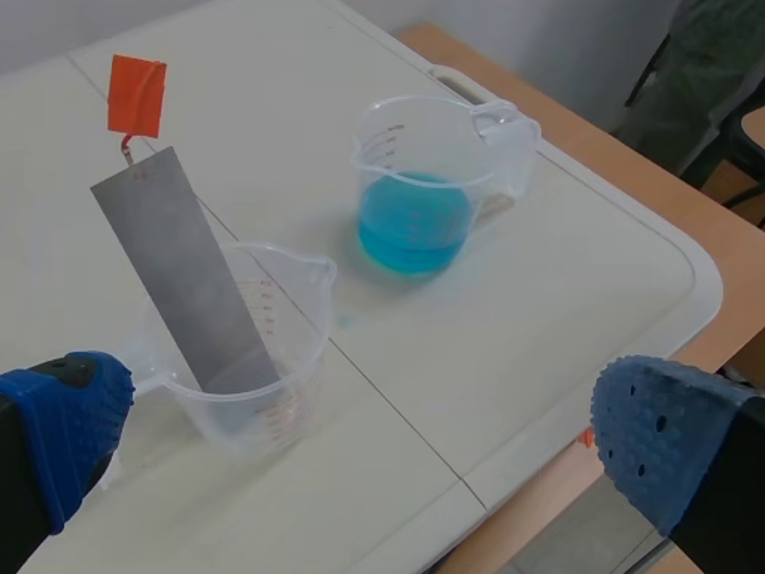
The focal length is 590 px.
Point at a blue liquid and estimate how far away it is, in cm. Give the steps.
Location: (413, 225)
Edge pixels: (359, 217), (465, 236)
Apparent span = √((465 - 359)² + (236 - 217)²) = 108 px
Physical span ≈ 7.0 cm
Depth = focal length × physical span / apparent span = 590 × 7.0 / 108 = 38.2 cm
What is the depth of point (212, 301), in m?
0.31
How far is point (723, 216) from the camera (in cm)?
73.6
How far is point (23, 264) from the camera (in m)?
0.40
